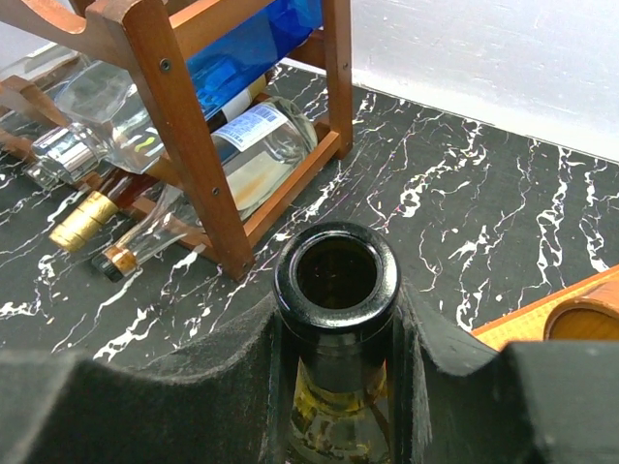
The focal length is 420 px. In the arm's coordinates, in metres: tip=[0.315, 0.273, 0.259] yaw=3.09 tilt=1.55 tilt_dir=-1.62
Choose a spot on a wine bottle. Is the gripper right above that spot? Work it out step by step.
Wine bottle: at (338, 275)
Where the gripper would land: (361, 445)
Offset right in the image ~ 0.000 m
Offset up in the image ~ -0.021 m (as if seen from straight overhead; perspective puts the point's pixel above the landing spot)
Image right, in the arm's axes = (cos(yaw), sin(yaw)) = (cos(3.09), sin(3.09)) = (-0.999, 0.052)
Image up, in the arm's axes = (-sin(yaw), cos(yaw)) = (-0.052, -0.999)
Move = offset right * image right + offset up * image up = 0.000 * (-0.999, 0.052) + (-0.021) * (-0.052, -0.999) = (0.001, 0.021) m
Target = tip + move = (0.315, 0.273) + (0.001, 0.021) = (0.316, 0.294) m
Distance to move = sqrt(0.001**2 + 0.021**2) = 0.021 m
Lined up (within 0.02 m)? 0.021 >= 0.02, so no
